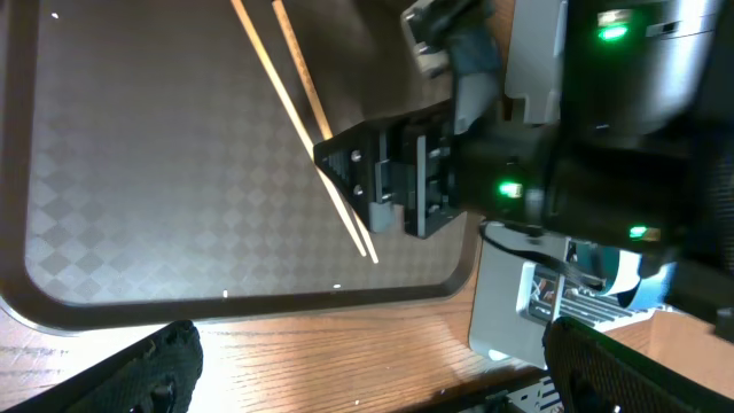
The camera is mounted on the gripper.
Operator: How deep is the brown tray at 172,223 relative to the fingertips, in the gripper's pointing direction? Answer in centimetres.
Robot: Approximately 16.4 cm
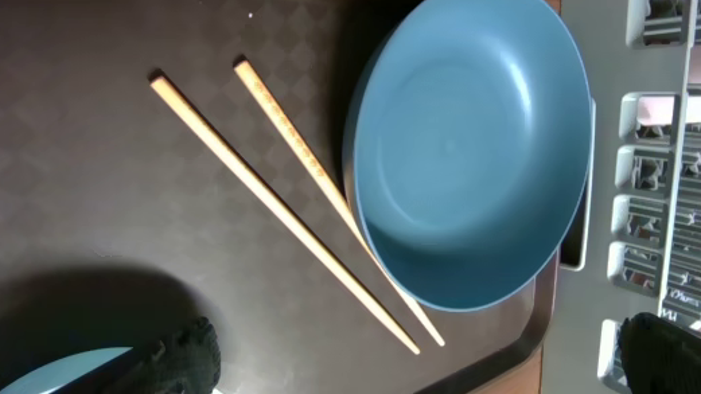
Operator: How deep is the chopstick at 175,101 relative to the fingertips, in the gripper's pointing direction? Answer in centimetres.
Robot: Approximately 12.6 cm
